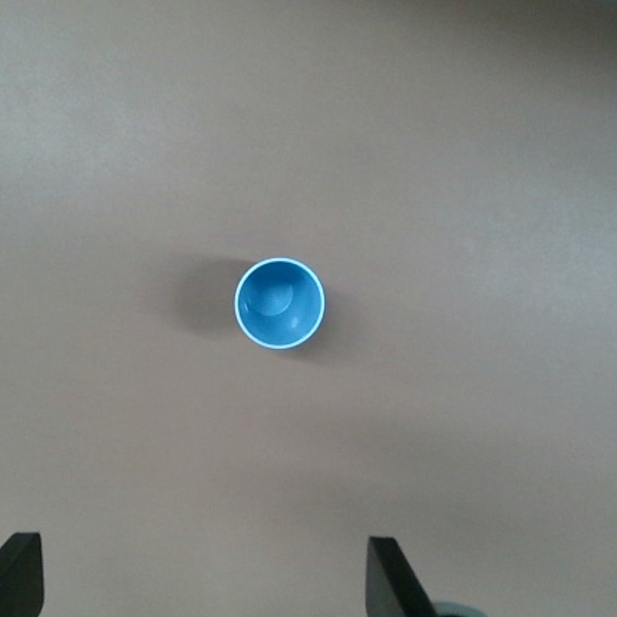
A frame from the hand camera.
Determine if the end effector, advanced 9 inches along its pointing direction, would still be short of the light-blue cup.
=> yes
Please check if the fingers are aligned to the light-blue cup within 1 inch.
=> no
